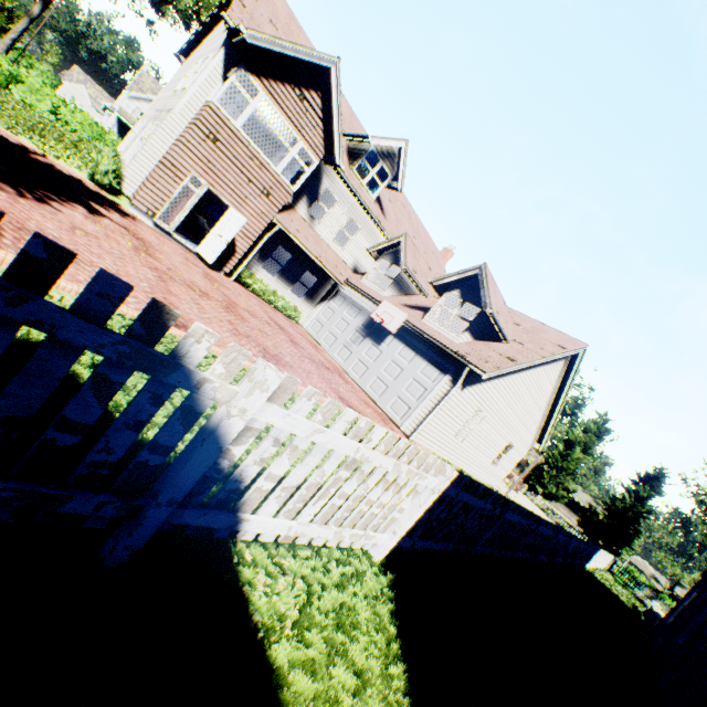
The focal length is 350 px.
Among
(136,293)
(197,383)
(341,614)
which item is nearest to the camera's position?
(197,383)

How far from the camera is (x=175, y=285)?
8391 mm

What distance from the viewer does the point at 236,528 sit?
2.40m

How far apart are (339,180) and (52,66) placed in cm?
10664

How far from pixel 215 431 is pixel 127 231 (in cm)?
1039

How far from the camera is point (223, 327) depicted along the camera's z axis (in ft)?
26.8

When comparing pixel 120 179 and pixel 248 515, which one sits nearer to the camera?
pixel 248 515

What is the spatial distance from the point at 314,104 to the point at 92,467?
1588 centimetres

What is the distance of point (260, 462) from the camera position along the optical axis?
227 cm

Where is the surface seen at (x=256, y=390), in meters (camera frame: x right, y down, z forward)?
(-0.51, 0.19, 1.86)

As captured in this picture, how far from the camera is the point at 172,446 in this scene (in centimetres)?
187

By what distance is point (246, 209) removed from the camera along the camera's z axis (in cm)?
1439

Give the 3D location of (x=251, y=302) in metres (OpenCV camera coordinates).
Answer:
(-4.15, -2.08, 14.34)

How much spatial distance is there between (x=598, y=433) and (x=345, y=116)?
43361 millimetres

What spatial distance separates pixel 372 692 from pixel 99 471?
2.23m

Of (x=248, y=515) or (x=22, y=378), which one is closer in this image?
(x=22, y=378)

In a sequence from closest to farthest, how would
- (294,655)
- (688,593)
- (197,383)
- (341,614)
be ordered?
(197,383)
(294,655)
(341,614)
(688,593)

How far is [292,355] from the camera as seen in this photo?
11.0 m

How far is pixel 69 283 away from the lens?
4.80 metres

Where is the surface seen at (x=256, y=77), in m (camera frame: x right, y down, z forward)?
(-3.41, -9.71, 12.45)

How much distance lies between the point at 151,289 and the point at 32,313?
6.48 meters

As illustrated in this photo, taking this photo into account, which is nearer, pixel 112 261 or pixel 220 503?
pixel 220 503

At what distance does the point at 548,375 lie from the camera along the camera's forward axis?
1611cm
